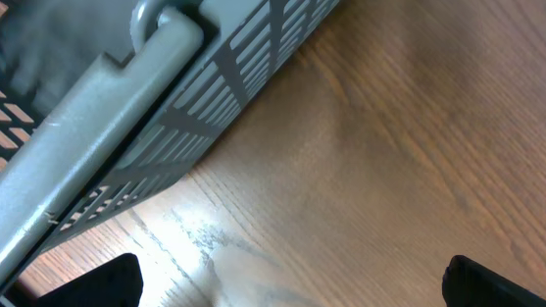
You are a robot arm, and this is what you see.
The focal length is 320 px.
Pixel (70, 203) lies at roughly 0.078 m from the camera.
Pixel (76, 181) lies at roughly 0.076 m from the camera.
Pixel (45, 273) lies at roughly 0.352 m from the camera.
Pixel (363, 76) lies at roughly 0.350 m from the camera.
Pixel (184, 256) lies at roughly 0.348 m from the camera.
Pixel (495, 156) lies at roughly 0.341 m from the camera.
